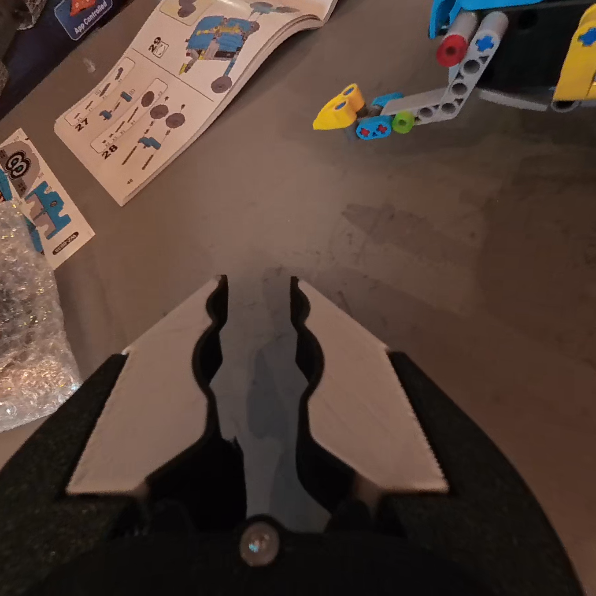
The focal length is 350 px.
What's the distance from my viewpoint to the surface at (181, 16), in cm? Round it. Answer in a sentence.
From the lens, the surface at (181, 16) is about 27 centimeters away.
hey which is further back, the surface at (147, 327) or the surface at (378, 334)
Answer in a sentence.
Ranking the surface at (147, 327) and the surface at (378, 334) by depth, the farther comes out as the surface at (147, 327).
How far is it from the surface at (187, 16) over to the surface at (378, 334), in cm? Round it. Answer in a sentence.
A straight line from the surface at (187, 16) to the surface at (378, 334) would be 27 centimeters long.
